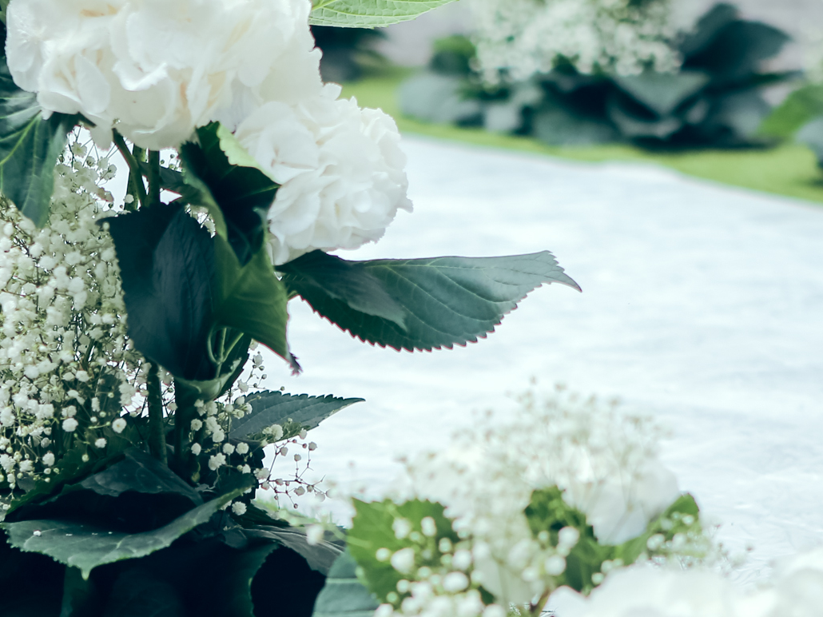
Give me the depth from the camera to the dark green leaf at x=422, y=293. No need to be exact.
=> 1.4m.
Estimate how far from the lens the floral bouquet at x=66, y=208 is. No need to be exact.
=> 1.4m.
